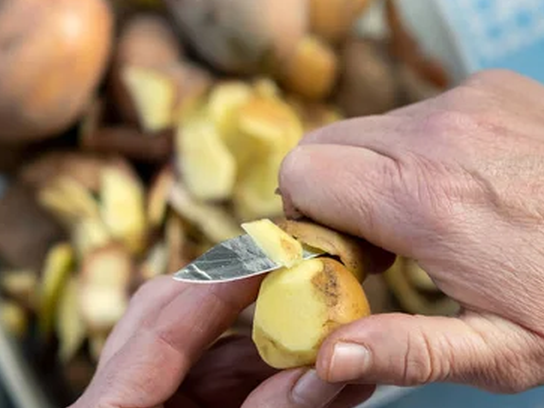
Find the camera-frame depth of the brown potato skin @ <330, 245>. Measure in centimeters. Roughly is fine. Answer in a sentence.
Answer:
It's about 38 cm away.
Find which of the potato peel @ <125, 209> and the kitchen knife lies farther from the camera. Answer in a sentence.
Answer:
The potato peel is the more distant one.
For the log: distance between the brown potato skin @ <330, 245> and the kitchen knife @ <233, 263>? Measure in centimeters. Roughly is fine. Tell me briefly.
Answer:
Best guess: 3 cm.
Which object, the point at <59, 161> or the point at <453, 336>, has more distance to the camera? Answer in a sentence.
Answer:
It's the point at <59, 161>.
